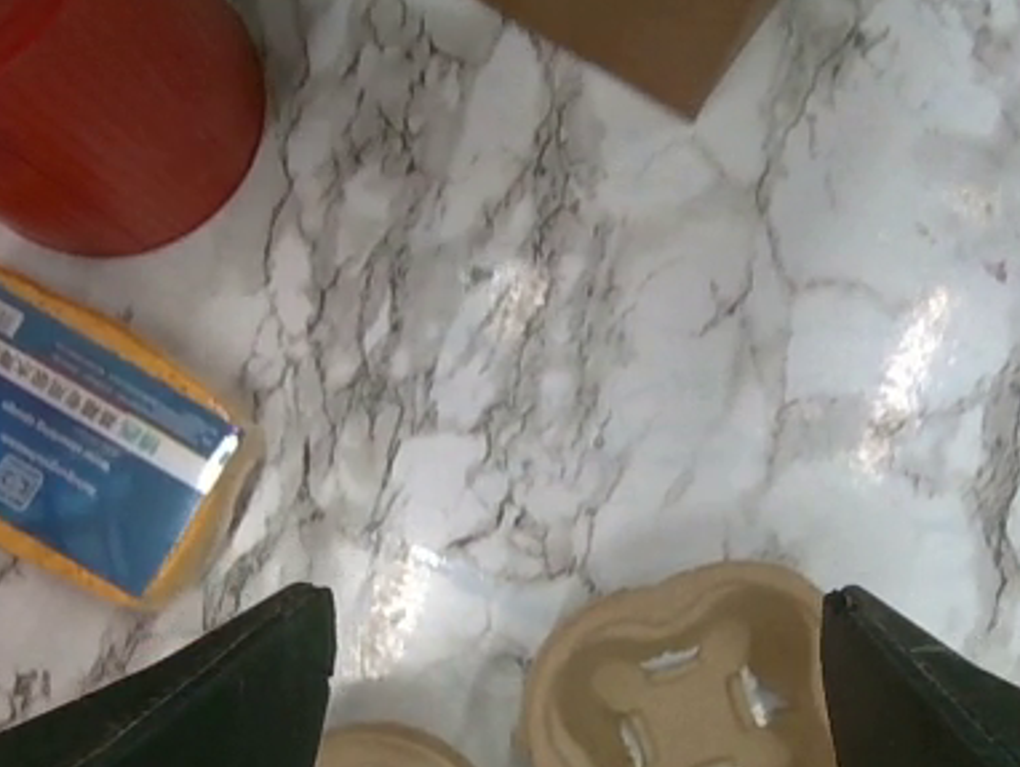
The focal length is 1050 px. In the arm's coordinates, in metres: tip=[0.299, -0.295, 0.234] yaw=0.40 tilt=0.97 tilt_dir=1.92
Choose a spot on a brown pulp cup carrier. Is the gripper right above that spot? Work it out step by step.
Brown pulp cup carrier: pixel (674, 706)
Where the gripper would land: (553, 595)
Error right in the picture ≈ 0.041 m
Error up in the picture ≈ -0.038 m
Picture right, in the arm's axes = (cos(yaw), sin(yaw)) = (cos(0.40), sin(0.40)) = (0.921, 0.389)
Picture up, in the arm's axes = (-sin(yaw), cos(yaw)) = (-0.389, 0.921)
Move = error right × picture right + error up × picture up = 0.041 × (0.921, 0.389) + (-0.038) × (-0.389, 0.921) = (0.053, -0.019) m
Target = tip + move = (0.299, -0.295) + (0.053, -0.019) = (0.352, -0.314) m
Length of the move = √(0.053² + (-0.019)²) = 0.056 m
Lined up (within 0.02 m)? 0.056 ≥ 0.02, so no
